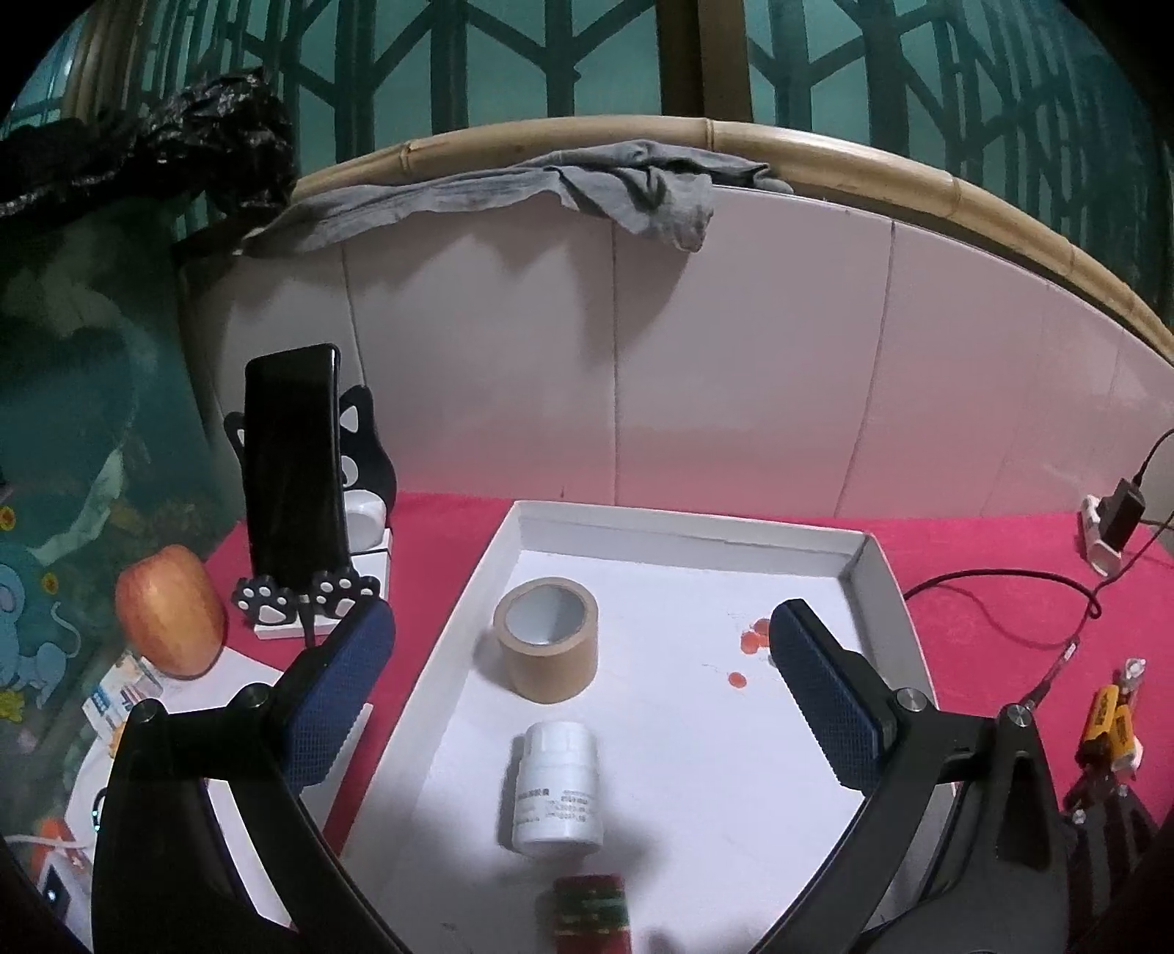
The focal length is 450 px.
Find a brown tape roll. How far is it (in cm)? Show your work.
Position in the image: (548, 621)
Edges: (498, 640), (596, 640)
Size in the image = 596 - 498 = 98 px
Physical size: about 4.7 cm
Depth = focal length * physical size / size in the image = 450 * 4.7 / 98 = 21.6 cm
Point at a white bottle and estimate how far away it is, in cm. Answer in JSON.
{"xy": [556, 803], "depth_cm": 14.2}
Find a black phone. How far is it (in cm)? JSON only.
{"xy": [295, 514], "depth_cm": 24.6}
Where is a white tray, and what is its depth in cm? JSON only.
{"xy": [727, 806], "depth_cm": 16.6}
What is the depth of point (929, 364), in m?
0.269
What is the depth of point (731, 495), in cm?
35.1
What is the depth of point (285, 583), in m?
0.236
